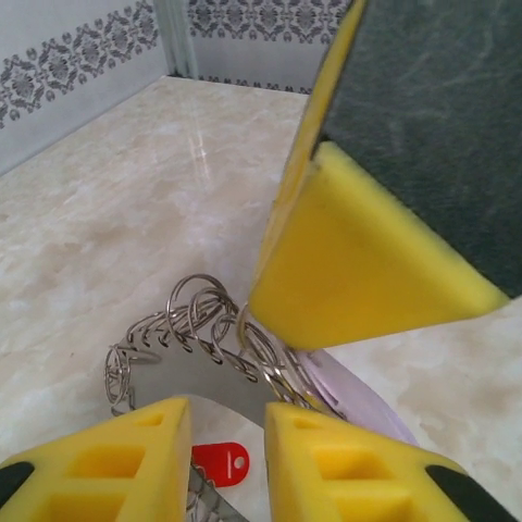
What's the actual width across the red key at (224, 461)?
3.0 cm

